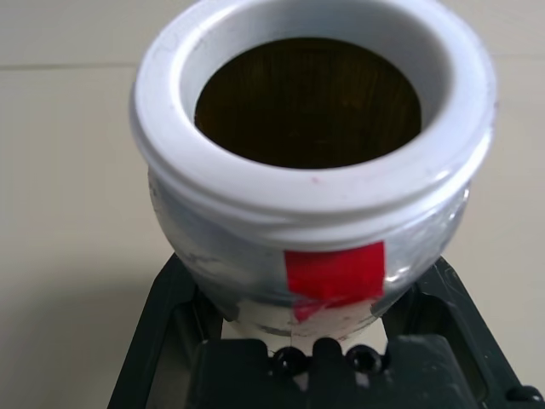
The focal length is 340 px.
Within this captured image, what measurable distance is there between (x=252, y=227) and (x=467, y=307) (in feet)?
0.187

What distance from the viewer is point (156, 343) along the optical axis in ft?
0.233

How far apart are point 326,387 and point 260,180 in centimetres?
3.6

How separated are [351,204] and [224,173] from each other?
0.018 m

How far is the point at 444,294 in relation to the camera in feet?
0.254

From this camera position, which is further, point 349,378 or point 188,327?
point 188,327

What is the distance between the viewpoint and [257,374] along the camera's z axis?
0.189ft

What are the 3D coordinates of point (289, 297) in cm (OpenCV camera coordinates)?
(0.3, 1.6, 5.8)

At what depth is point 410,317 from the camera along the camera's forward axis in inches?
3.28

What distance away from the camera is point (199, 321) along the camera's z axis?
0.085 m

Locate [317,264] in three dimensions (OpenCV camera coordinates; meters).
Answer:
(0.007, 0.009, 0.053)

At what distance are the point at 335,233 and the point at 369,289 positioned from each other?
0.049ft

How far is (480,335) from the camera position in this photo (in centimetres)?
6.9

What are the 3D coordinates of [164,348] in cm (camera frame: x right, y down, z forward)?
(-2.3, 3.1, 7.2)

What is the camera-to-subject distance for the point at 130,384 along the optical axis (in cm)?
6.5

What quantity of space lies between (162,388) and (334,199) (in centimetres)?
5.5

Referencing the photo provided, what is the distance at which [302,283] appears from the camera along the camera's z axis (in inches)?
2.16

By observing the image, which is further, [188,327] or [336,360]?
[188,327]

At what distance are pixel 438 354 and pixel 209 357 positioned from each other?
0.134 ft

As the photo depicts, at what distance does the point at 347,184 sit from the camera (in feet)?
0.152

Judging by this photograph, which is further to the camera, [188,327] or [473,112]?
[188,327]
